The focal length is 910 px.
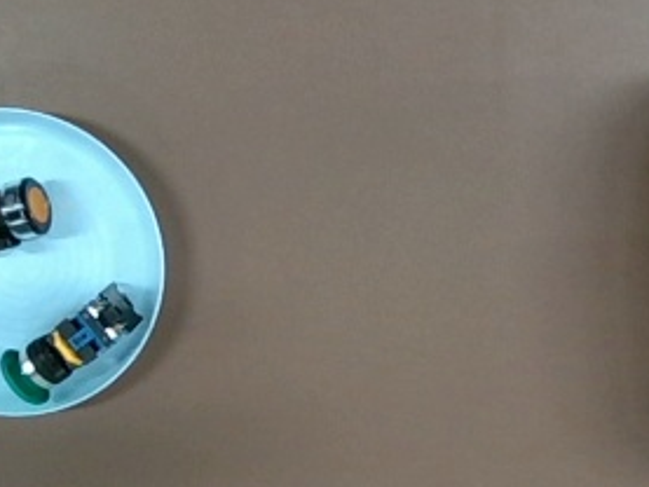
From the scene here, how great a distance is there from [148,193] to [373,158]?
13.8cm

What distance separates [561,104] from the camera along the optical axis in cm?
53.8

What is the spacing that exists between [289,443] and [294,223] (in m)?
0.139

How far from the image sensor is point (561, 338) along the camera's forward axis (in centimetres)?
55.6

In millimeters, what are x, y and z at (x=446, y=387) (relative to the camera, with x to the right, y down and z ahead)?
(77, 90, 564)

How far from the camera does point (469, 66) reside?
53.8 centimetres

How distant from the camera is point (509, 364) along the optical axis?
560 mm

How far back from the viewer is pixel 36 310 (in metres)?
0.571

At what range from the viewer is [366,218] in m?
0.554

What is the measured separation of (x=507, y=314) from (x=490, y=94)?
135 mm

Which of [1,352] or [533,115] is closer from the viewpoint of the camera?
[533,115]

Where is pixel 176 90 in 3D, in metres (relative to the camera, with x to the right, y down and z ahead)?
(-0.088, -0.092, 0.551)

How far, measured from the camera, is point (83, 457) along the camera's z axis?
58.5cm

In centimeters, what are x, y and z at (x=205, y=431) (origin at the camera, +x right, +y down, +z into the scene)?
(-7.4, 11.8, 57.8)

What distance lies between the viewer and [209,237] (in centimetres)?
56.1

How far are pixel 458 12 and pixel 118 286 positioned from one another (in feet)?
0.865

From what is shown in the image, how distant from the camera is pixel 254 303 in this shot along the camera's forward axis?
1.854 feet

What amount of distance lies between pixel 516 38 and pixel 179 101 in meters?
0.206

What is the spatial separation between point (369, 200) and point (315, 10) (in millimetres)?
117
